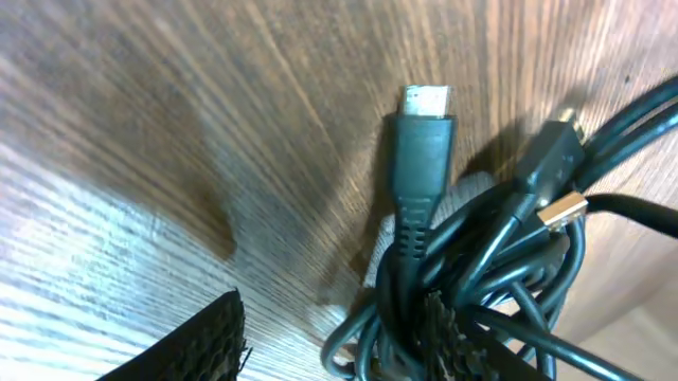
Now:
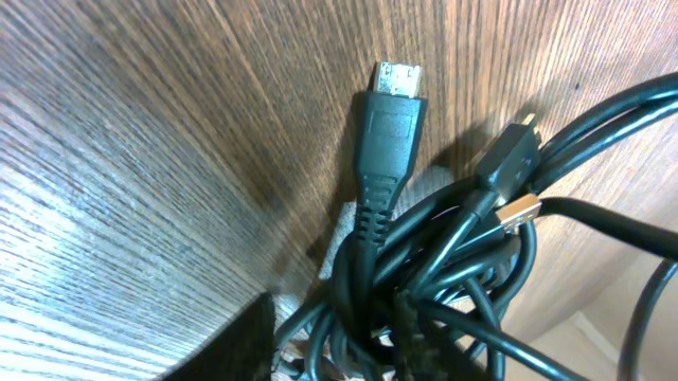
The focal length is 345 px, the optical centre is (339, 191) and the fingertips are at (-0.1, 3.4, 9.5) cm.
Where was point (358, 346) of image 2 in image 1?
[404, 352]
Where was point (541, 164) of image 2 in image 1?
[585, 160]
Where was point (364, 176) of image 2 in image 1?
[399, 197]
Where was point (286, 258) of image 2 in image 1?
[337, 267]
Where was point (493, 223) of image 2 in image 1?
[535, 225]
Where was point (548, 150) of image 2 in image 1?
[591, 145]
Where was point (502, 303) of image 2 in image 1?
[550, 302]
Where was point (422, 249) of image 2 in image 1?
[463, 254]
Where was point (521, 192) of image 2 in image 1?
[565, 190]
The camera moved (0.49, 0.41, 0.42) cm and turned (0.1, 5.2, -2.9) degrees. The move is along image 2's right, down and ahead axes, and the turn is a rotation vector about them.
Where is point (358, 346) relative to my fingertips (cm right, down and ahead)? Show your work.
Match in image 1: (404, 352)
Lens distortion: small
With the camera's turn undone = (404, 352) rotated by (-0.1, -5.2, 2.9) degrees = (364, 353)
Disparity in y = 353 - 346 = 7 px, too small to triangulate
Depth by eye: about 10.6 cm
Right of the camera = (x - centre x) * depth / focal length = (358 - 339) * 10.6 / 345 = 0.6 cm
Down from the camera = (y - centre y) * depth / focal length = (346 - 191) * 10.6 / 345 = 4.8 cm
Offset = (right, down, depth) - fingertips = (0.6, 4.8, 10.6) - (-0.1, 3.4, 9.5) = (0.7, 1.4, 1.1) cm
Would the fingertips close on that exact spot? maybe
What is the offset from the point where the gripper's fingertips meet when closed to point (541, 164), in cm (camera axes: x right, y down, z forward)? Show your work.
Match in image 1: (585, 160)
Lens distortion: small
With the camera's turn undone = (585, 160) rotated by (-0.1, -5.2, 2.9) degrees = (542, 173)
Disparity in y = 173 - 164 = 9 px, too small to triangulate
Depth by eye: about 10.8 cm
Right of the camera = (x - centre x) * depth / focal length = (541 - 339) * 10.8 / 345 = 6.3 cm
Down from the camera = (y - centre y) * depth / focal length = (164 - 191) * 10.8 / 345 = -0.8 cm
Offset = (right, down, depth) - fingertips = (6.3, -0.8, 10.8) - (-0.1, 3.4, 9.5) = (6.4, -4.2, 1.3) cm
Would the fingertips close on that exact spot? no
